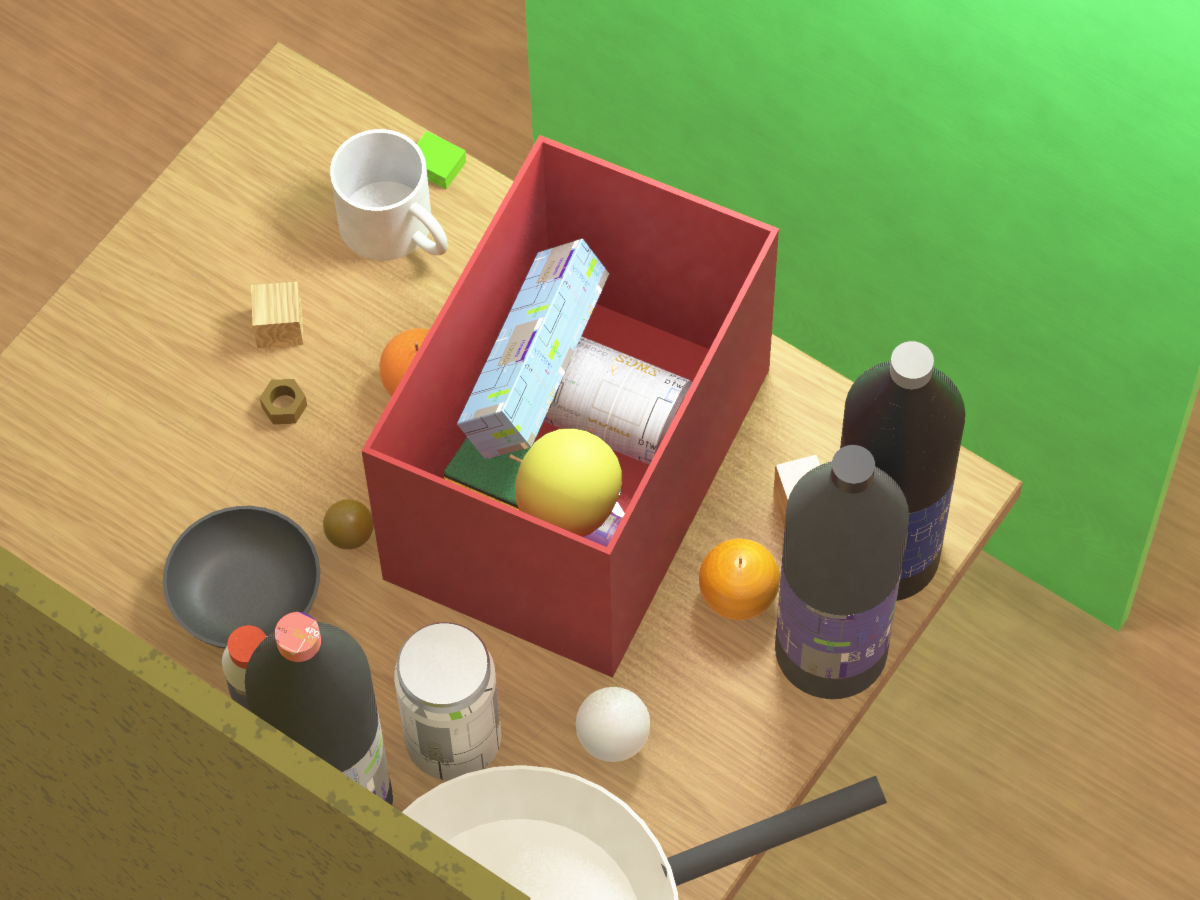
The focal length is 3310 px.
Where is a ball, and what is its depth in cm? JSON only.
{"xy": [348, 524], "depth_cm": 258.7}
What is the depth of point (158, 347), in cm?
270.5
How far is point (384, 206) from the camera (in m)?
2.760
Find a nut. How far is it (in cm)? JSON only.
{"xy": [282, 390], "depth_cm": 267.6}
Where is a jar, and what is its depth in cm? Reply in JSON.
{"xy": [448, 700], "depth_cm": 240.3}
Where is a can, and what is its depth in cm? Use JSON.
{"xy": [617, 399], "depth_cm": 259.4}
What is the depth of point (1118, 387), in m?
3.188
